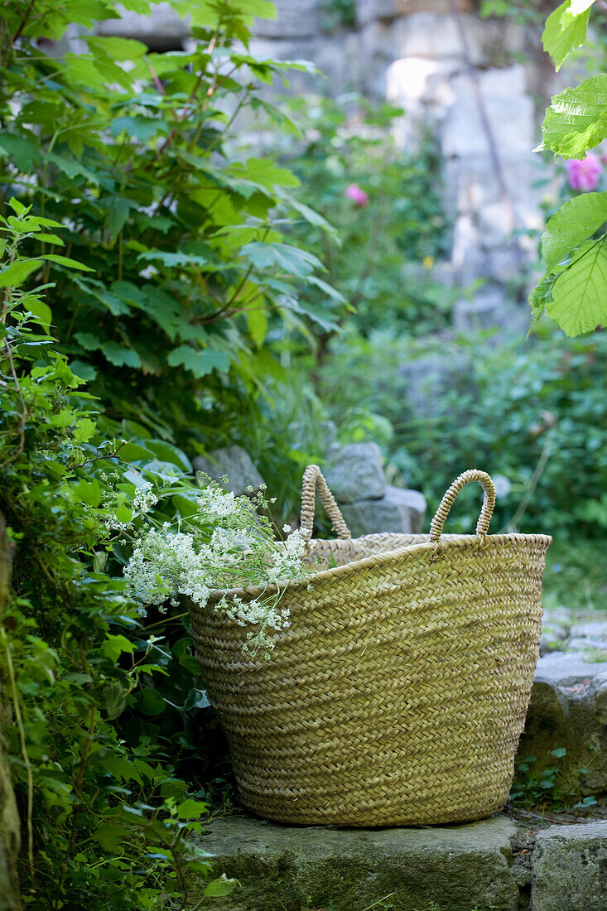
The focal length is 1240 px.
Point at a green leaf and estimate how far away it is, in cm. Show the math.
Position in the image: (281, 257)
Edge pixels: (241, 249), (324, 267)
Size in pixels = √((324 - 241)² + (267 - 249)²) = 85 px
True size ≈ 13.5 cm
Depth = focal length · true size / size in pixels = 1240 · 13.5 / 85 = 196.9 cm
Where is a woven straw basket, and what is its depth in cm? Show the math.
Position in the image: (386, 673)
Edge pixels: (241, 793), (550, 539)
Size in pixels = √((550 - 241)² + (793 - 539)²) = 400 px
True size ≈ 52.8 cm
Depth = focal length · true size / size in pixels = 1240 · 52.8 / 400 = 163.7 cm
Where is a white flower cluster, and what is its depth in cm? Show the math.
Position in the image: (217, 562)
Edge pixels: (137, 538), (301, 580)
Size in pixels = √((301 - 137)² + (580 - 538)²) = 169 px
True size ≈ 21.5 cm
Depth = focal length · true size / size in pixels = 1240 · 21.5 / 169 = 157.8 cm
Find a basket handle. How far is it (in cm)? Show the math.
Position in the image: (327, 502)
Edge pixels: (306, 468), (337, 537)
Size in pixels = √((337 - 306)² + (537 - 468)²) = 76 px
True size ≈ 11.0 cm
Depth = focal length · true size / size in pixels = 1240 · 11.0 / 76 = 179.5 cm
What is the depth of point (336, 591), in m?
1.583
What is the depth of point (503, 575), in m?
1.675
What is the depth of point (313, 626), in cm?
158.8
